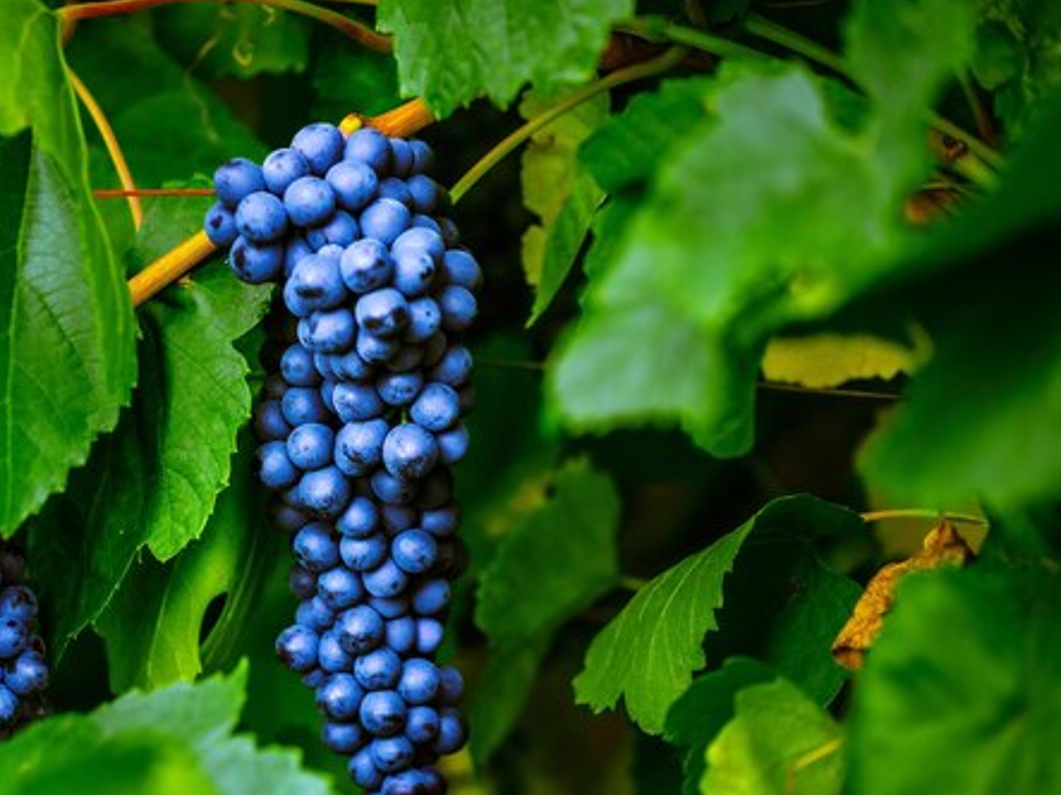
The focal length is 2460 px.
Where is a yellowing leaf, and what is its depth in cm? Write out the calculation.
Position in the image: (837, 360)
Opposite edges: (762, 362), (923, 357)
Apparent size = sqrt((923 - 762)^2 + (362 - 357)^2) = 161 px
Actual size ≈ 5.5 cm
Depth = focal length * actual size / apparent size = 2460 * 5.5 / 161 = 84.0 cm
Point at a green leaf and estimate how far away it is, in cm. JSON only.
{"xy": [758, 228], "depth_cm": 53.0}
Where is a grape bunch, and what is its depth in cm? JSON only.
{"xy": [365, 437], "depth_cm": 65.9}
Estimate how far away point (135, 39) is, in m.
0.872
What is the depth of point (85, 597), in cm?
70.6
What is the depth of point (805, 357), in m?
0.844
